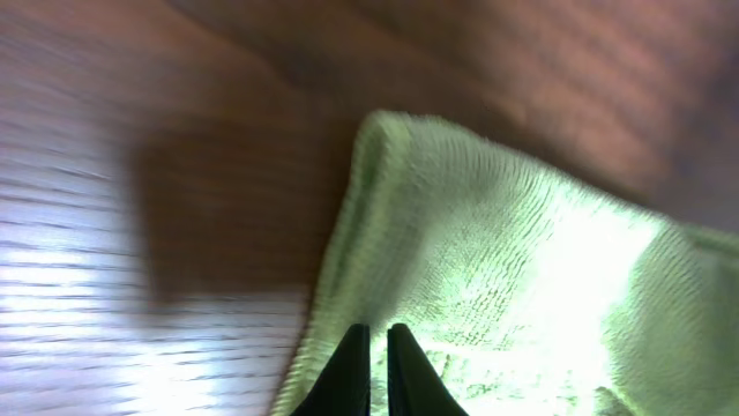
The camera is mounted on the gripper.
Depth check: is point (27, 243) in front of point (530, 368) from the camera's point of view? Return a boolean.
True
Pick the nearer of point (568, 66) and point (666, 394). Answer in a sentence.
Weighing point (568, 66) against point (666, 394) for camera distance, the nearer is point (568, 66).
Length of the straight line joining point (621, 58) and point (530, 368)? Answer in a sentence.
The estimated distance from point (530, 368) to point (621, 58) is 127 mm.
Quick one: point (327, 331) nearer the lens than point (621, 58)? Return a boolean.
True
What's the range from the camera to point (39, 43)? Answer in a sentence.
Relative to the camera, point (39, 43) sits at a depth of 72 mm.
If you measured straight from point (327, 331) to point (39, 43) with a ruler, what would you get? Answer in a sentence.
The segment joining point (327, 331) and point (39, 43) has a length of 94 mm.
